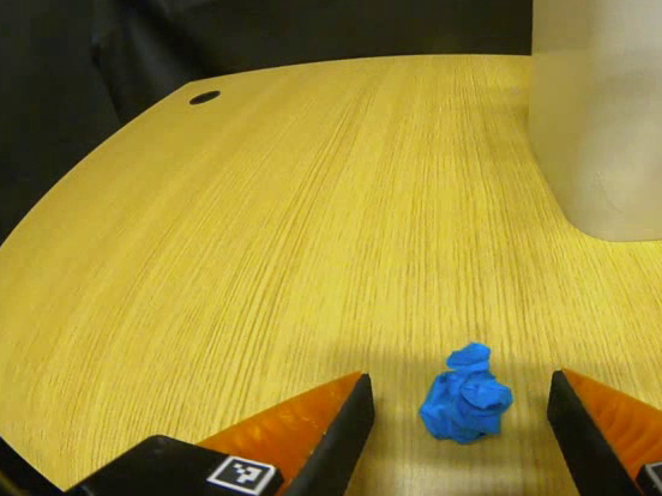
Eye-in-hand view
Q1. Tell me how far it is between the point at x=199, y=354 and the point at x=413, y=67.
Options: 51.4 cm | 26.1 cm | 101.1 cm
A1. 51.4 cm

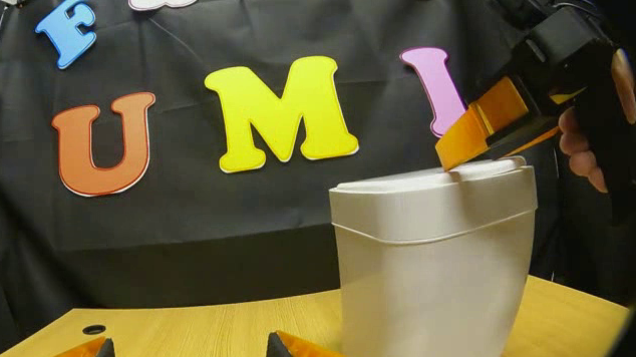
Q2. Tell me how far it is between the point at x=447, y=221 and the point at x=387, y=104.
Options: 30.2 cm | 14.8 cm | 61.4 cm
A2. 61.4 cm

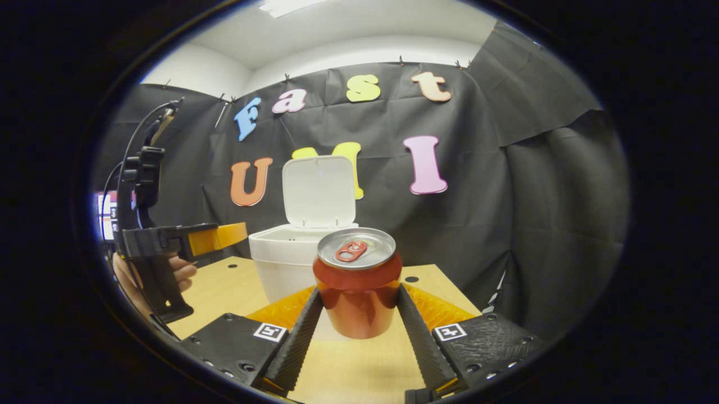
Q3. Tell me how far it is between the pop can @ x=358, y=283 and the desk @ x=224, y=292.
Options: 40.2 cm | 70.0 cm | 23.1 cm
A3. 70.0 cm

